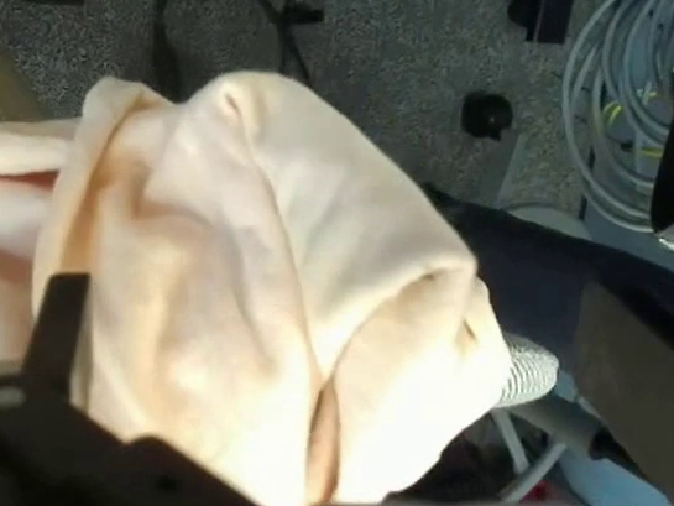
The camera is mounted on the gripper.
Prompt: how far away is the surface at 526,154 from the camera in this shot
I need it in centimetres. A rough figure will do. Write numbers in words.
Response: one hundred fifty-seven centimetres

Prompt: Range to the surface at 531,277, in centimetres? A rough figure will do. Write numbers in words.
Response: eighty-two centimetres

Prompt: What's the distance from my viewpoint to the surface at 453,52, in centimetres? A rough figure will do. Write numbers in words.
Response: one hundred thirty-eight centimetres

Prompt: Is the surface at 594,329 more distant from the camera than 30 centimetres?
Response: no

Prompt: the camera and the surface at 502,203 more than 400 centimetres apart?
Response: no

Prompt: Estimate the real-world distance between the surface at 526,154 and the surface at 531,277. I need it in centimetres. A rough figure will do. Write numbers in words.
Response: seventy-nine centimetres

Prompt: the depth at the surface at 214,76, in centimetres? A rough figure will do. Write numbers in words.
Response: one hundred eleven centimetres

